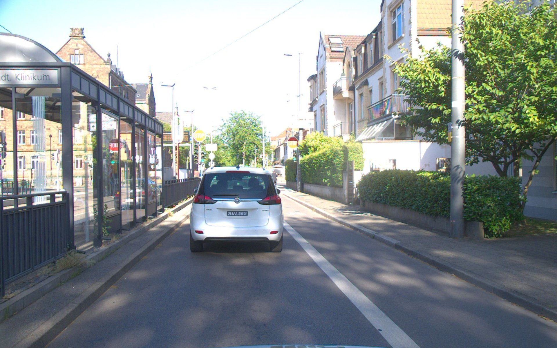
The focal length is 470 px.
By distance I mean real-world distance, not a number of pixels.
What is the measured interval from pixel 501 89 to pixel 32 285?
9.51 m

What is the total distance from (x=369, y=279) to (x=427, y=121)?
6685 millimetres

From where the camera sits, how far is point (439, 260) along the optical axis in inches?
316

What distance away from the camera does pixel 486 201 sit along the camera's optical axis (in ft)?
31.6

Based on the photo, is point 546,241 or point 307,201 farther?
point 307,201

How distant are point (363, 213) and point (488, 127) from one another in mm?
6476

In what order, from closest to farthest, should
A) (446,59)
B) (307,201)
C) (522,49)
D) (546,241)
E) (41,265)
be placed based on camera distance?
(41,265)
(546,241)
(522,49)
(446,59)
(307,201)

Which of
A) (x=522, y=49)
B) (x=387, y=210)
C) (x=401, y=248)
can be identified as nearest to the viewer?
(x=401, y=248)

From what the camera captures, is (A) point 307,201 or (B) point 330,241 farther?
(A) point 307,201

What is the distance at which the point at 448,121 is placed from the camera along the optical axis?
1103cm

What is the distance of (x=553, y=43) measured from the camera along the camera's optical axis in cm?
901

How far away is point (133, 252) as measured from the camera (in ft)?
26.7

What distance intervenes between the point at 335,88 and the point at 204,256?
35.2 meters

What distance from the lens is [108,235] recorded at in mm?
8127

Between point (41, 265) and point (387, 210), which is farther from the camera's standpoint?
point (387, 210)

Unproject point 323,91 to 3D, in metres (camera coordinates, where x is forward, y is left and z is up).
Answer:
(44.47, -3.78, 7.20)

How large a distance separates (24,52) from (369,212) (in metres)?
12.5

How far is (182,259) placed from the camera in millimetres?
8344

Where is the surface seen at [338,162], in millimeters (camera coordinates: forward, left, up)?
(21947, -2616, 367)

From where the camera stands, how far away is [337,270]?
290 inches

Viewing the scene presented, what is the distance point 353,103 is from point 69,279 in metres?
35.7

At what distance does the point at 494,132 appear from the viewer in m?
10.1

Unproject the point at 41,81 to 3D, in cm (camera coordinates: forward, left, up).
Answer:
(661, 341, 121)
